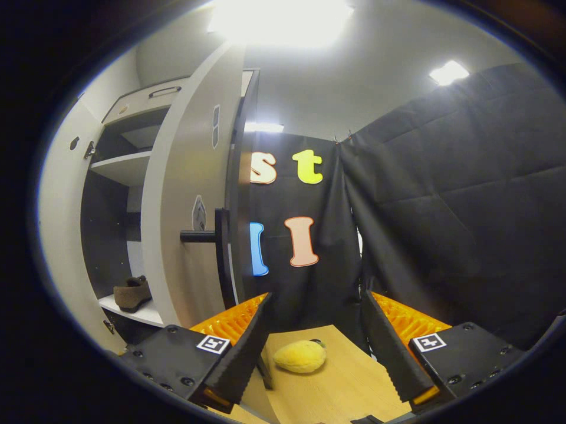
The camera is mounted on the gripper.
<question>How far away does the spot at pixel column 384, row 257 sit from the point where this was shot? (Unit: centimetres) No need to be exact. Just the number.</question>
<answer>88</answer>
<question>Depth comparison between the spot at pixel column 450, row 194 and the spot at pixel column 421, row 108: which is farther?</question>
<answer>spot at pixel column 421, row 108</answer>
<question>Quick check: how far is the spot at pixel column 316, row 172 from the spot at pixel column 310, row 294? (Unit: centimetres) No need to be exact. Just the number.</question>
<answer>102</answer>
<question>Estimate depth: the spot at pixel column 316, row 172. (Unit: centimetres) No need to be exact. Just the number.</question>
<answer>140</answer>
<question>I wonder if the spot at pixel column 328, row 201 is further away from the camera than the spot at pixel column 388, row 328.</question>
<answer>Yes.</answer>
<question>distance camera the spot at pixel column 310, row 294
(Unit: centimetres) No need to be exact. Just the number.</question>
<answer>120</answer>
